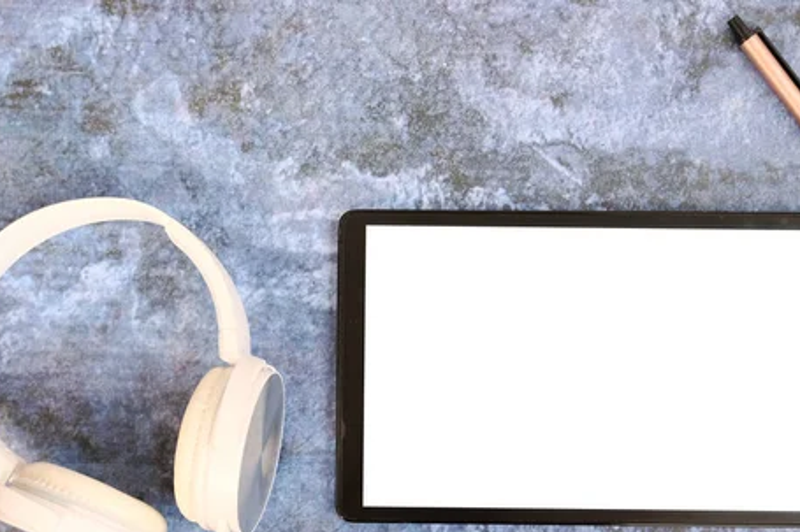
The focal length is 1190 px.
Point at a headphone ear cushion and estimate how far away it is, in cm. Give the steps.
Location: (88, 497)
Edges: (16, 469), (166, 527)
Apparent span = √((166 - 16)² + (527 - 469)²) = 161 px
Physical span ≈ 7.1 cm
Distance from the camera = focal length × physical span / apparent span = 1190 × 7.1 / 161 = 52.5 cm
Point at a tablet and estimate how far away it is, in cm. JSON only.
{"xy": [596, 369], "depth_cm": 58.1}
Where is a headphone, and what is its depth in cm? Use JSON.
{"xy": [204, 434], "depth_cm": 53.9}
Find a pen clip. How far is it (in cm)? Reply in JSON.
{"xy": [785, 65], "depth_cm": 58.3}
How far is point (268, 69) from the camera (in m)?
0.590
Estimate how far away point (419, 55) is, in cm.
59.2
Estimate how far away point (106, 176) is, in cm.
59.0
